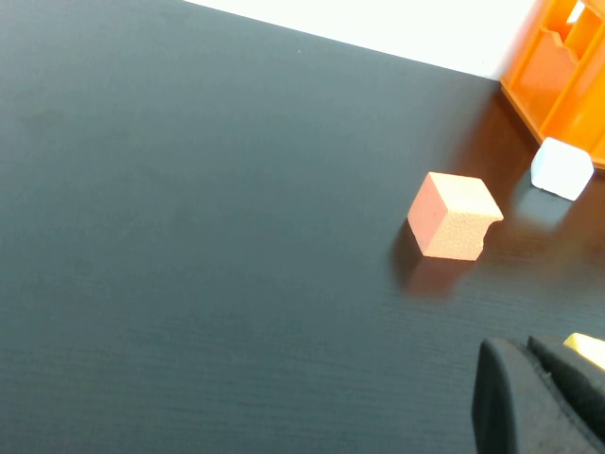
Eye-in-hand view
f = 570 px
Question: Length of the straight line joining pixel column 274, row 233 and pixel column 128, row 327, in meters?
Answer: I'd say 0.11 m.

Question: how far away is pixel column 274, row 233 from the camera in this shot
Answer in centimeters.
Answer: It's roughly 33 cm from the lens.

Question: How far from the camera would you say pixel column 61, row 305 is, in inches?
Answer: 10 in from the camera.

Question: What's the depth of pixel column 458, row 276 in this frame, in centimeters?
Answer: It's about 35 cm away.

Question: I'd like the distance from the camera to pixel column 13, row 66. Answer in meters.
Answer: Its depth is about 0.40 m.

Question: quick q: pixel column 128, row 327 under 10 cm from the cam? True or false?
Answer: false

